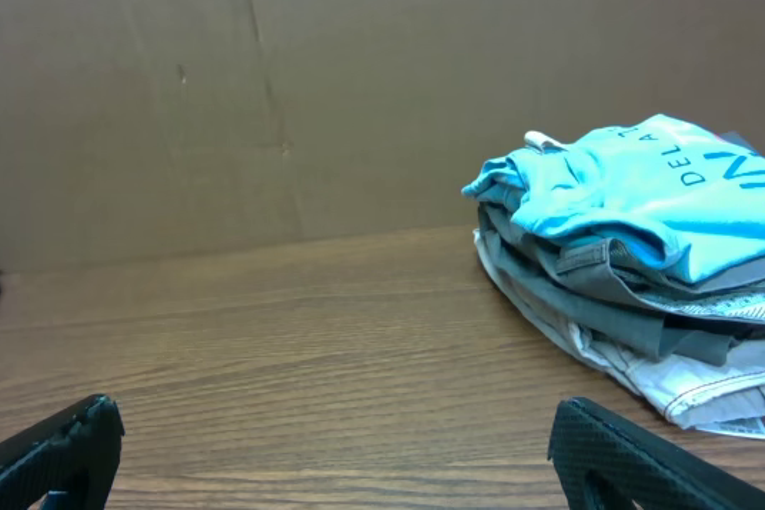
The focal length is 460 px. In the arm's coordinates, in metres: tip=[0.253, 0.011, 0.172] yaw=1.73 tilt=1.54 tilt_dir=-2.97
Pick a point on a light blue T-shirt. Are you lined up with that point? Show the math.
Light blue T-shirt: at (651, 186)
Where the gripper would land if lowered straight down: below the image
Gap right in the image ≈ 0.234 m
Gap up in the image ≈ 0.275 m
Image right, in the arm's axes = (cos(yaw), sin(yaw)) = (cos(1.73), sin(1.73)) = (-0.159, 0.987)
Image up, in the arm's axes = (-sin(yaw), cos(yaw)) = (-0.987, -0.159)
Move = gap right × image right + gap up × image up = 0.234 × (-0.159, 0.987) + 0.275 × (-0.987, -0.159) = (-0.309, 0.187) m
Target = tip + move = (0.253, 0.011) + (-0.309, 0.187) = (-0.056, 0.198) m
Length of the move = √((-0.309)² + 0.187²) = 0.361 m
Lined up (within 0.02 m)? 0.361 ≥ 0.02, so no
